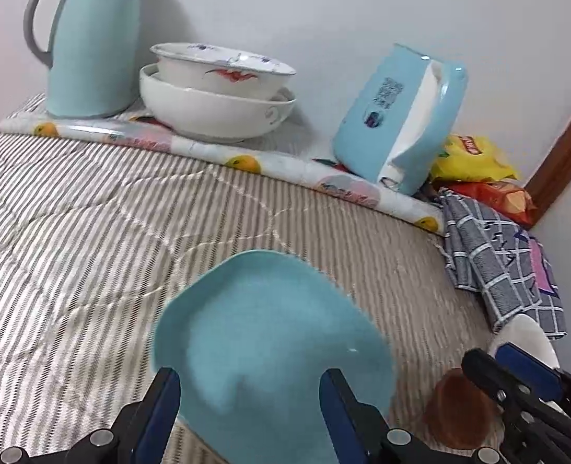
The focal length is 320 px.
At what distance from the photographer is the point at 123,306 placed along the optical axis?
199mm

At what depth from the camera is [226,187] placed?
32.8 cm

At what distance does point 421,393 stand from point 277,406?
140 millimetres

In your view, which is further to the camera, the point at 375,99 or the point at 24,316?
the point at 375,99

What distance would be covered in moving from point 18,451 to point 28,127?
391 millimetres

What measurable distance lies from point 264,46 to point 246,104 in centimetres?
20.0

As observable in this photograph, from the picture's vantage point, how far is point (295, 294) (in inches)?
8.94

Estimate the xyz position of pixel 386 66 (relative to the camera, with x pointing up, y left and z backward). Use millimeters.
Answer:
(222, -135, -368)

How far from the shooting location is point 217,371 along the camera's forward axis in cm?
17.3

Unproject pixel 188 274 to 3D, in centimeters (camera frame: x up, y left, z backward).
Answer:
(-3.1, 7.4, -23.7)

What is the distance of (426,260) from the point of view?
367mm

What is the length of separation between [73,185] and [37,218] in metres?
0.05

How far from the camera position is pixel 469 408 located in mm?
204

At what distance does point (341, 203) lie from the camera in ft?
1.25

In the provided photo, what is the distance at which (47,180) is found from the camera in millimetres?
256

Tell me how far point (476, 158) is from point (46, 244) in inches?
22.86

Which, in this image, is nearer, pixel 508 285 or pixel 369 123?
pixel 508 285

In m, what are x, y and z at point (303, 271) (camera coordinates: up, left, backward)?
(-0.028, -0.013, -0.228)

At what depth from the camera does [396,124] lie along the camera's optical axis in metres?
0.37

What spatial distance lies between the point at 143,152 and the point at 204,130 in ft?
0.24

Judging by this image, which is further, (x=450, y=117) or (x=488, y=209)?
(x=488, y=209)

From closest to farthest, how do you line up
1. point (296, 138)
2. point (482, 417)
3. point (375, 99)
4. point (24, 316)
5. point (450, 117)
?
point (24, 316)
point (482, 417)
point (450, 117)
point (375, 99)
point (296, 138)

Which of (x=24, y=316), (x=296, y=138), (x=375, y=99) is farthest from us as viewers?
(x=296, y=138)
